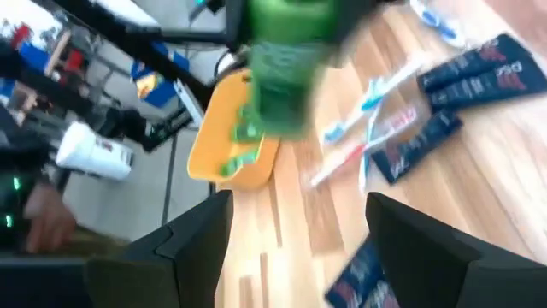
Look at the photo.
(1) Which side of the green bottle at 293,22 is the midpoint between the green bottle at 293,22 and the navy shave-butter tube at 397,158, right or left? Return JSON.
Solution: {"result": "right"}
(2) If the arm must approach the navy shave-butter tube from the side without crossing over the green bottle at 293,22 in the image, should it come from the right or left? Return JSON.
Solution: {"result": "right"}
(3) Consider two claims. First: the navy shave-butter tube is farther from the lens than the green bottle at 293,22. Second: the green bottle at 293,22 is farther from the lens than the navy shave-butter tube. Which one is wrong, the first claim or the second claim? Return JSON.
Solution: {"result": "the second claim"}
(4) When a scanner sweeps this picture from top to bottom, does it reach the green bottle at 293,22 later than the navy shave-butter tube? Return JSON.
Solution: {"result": "no"}
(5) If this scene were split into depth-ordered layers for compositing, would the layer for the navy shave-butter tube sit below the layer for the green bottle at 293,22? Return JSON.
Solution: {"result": "yes"}
